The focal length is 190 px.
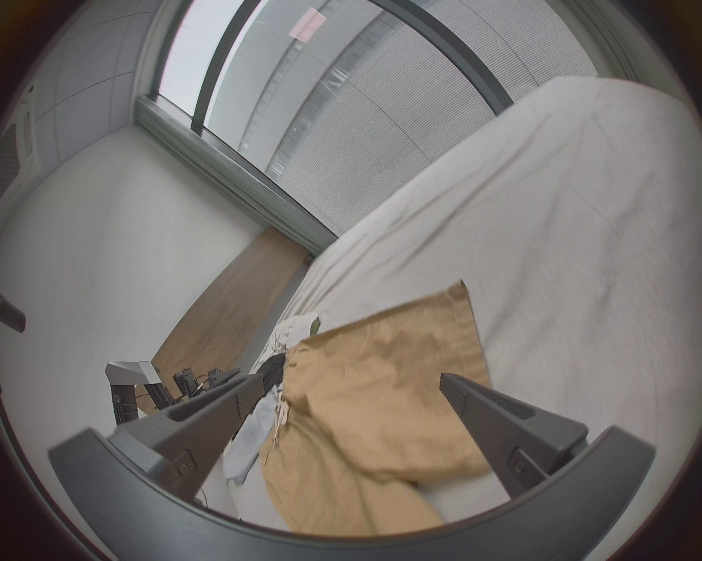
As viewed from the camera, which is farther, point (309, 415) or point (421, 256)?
point (421, 256)

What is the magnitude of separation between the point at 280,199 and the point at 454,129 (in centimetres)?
120.3

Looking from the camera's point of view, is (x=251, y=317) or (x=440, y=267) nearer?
(x=440, y=267)

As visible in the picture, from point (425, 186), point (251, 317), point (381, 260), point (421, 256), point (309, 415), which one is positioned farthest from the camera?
point (251, 317)

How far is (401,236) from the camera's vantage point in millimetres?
522

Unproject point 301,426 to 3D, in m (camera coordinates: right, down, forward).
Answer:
(-0.094, 0.281, 0.304)

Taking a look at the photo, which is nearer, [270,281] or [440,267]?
[440,267]

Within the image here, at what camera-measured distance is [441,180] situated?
0.567 m

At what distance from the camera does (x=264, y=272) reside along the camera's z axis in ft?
4.131

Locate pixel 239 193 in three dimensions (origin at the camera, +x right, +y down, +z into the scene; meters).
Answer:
(-0.847, -0.673, 1.242)

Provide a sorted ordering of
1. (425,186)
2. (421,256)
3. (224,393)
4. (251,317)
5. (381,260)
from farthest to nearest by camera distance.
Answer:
(251,317) > (425,186) > (381,260) > (421,256) > (224,393)

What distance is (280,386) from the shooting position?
0.467 m

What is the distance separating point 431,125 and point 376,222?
65.4 cm

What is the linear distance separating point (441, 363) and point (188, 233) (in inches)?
63.02

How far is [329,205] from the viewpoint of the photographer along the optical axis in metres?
1.337

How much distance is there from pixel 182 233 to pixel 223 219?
335 mm

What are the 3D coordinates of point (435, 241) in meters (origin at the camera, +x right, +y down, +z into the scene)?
(0.180, -0.084, 0.374)

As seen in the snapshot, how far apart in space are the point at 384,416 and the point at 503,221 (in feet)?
1.109

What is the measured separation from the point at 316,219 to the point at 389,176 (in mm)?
658

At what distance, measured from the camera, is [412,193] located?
0.729 metres

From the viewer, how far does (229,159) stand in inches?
43.05

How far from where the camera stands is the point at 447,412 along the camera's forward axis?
0.489 feet

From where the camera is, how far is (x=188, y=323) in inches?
32.92
